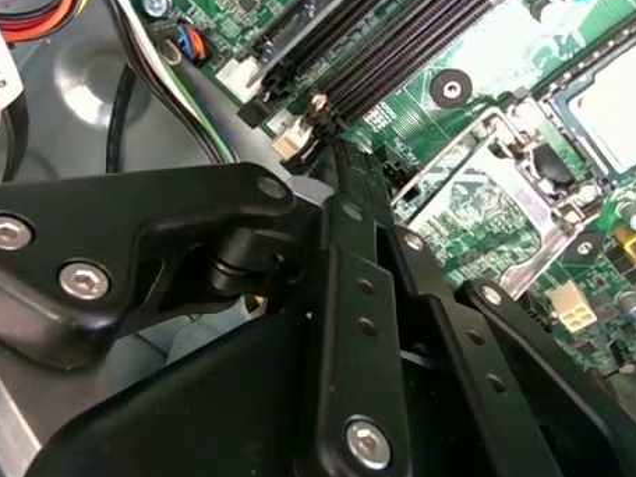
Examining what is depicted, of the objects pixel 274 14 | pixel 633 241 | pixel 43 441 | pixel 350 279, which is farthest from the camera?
pixel 633 241

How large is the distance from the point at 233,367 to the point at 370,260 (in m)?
0.040

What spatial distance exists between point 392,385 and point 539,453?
22 millimetres

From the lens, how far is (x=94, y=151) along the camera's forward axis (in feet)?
0.603

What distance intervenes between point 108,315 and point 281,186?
5.3 centimetres

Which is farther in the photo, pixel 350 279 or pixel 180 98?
pixel 180 98

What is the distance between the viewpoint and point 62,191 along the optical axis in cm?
8.3

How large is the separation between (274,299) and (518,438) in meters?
0.054

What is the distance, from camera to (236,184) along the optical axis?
10.8cm

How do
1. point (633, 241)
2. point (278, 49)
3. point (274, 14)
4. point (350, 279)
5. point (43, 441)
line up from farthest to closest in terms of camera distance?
point (633, 241) → point (274, 14) → point (278, 49) → point (350, 279) → point (43, 441)

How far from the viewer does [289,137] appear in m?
0.149

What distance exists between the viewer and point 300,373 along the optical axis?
80 millimetres

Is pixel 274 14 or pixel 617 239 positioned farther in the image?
pixel 617 239

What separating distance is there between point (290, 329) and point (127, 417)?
3.0cm

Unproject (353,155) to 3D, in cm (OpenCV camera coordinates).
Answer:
(1.0, -2.3, 15.2)

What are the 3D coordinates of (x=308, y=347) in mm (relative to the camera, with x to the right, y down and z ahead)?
(-1, 16, 81)

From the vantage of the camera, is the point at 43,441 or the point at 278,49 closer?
the point at 43,441

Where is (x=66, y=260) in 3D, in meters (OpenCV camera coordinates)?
(-0.034, 0.003, 0.073)

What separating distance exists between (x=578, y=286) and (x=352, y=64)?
115mm

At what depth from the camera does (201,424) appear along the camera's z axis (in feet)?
0.214

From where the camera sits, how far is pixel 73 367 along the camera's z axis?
2.85 inches

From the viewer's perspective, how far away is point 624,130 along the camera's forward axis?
0.157m

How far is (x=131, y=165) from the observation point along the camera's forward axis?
0.610 feet
